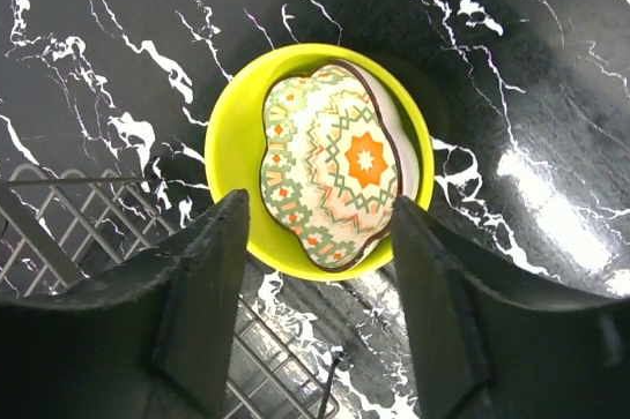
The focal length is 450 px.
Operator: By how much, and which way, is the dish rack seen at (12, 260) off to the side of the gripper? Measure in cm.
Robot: left: 21.2 cm
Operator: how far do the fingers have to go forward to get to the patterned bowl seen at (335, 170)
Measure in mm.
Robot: 43 mm
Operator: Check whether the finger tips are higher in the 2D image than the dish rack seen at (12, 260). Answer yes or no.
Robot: yes
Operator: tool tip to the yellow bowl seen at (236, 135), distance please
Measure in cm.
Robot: 9.7 cm
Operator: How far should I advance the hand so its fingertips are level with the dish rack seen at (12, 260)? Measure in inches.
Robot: 2.3 in
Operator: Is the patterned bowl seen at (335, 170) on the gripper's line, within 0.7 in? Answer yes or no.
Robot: no
